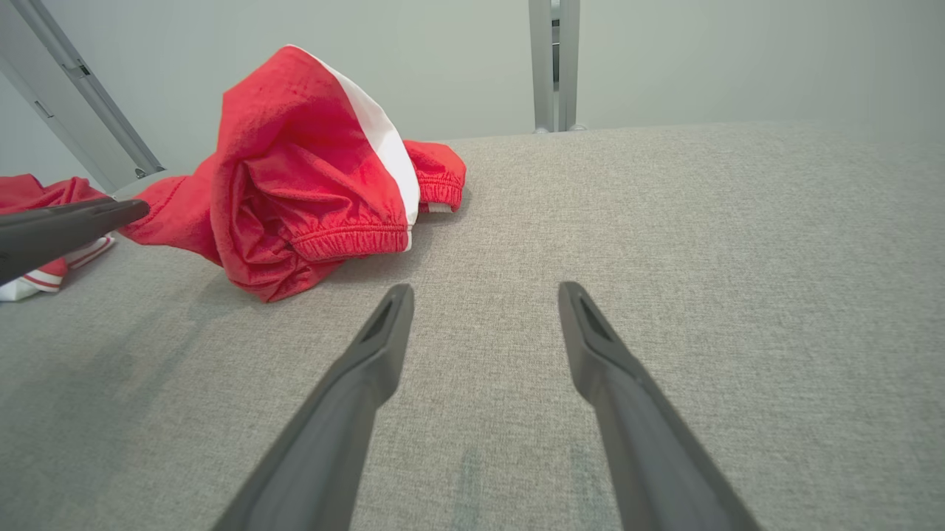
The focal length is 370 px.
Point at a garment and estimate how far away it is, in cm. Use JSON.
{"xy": [310, 190], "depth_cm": 22.2}
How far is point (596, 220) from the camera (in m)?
0.26
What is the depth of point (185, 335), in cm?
24.3
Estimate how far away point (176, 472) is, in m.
0.18
